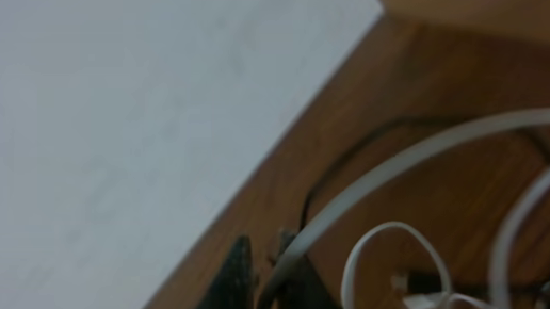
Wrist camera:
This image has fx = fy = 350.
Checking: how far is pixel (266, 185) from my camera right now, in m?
0.433 meters
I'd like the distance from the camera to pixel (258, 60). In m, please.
0.389 meters
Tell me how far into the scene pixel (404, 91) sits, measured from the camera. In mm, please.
370 millimeters
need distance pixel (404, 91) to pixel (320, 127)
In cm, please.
10.3 centimeters
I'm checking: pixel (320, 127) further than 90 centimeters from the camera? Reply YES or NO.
NO
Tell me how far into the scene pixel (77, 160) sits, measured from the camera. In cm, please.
34.4 centimeters
